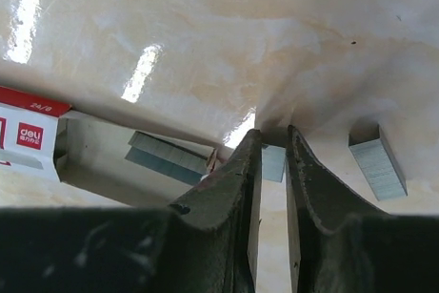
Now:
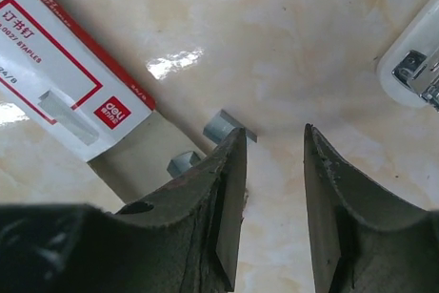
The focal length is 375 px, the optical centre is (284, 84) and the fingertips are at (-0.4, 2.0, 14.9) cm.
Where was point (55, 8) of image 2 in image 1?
out of view
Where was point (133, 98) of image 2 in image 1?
[36, 116]
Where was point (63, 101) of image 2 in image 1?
out of view
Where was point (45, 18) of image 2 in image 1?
out of view
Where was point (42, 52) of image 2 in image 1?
out of view
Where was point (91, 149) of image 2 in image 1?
[49, 170]
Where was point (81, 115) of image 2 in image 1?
[11, 150]
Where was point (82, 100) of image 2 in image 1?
[1, 139]
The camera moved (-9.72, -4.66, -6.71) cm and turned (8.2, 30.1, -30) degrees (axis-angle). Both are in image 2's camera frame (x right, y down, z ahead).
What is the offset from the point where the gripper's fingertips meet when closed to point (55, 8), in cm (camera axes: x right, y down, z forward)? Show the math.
Same point in image 1: out of view, so can't triangulate
Depth by eye ≈ 13.5 cm
Right of the camera ≈ -8.4 cm
Down from the camera ≈ -2.8 cm
Offset = (right, down, depth) − fingertips = (-8.4, -2.8, 13.5) − (-0.4, 2.0, 14.9) = (-8.0, -4.8, -1.4) cm
Is that point where the fingertips would close? no
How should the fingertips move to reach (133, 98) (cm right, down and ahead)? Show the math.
Same point in image 1: (36, 116)
Lens distortion: small
Corrected for the turn = (36, 116) rotated by (-8.2, -30.1, 30) degrees = (-431, -99)
Parallax in x = -431 − 133 = -564 px
Pixels from centre = -431 − 284 = -715 px
Depth = (focal length × move right − pixels from centre × move ahead) ÷ parallax = (375 × (-9.72) − (-715) × (-6.71)) ÷ (-564) = (-3645 − 4797.65) ÷ (-564) = -8442.65 ÷ (-564) = 15.0 cm
Right of the camera = (x − centre x) × depth ÷ focal length = (133 − 284) × 15.0 ÷ 375 = -6.0 cm
Down from the camera = (y − centre y) × depth ÷ focal length = (98 − 84) × 15.0 ÷ 375 = 0.6 cm
Offset = (right, down, depth) − fingertips = (-6.0, 0.6, 15.0) − (-0.4, 2.0, 14.9) = (-5.6, -1.4, 0.1) cm
Is that point where the fingertips would close? no
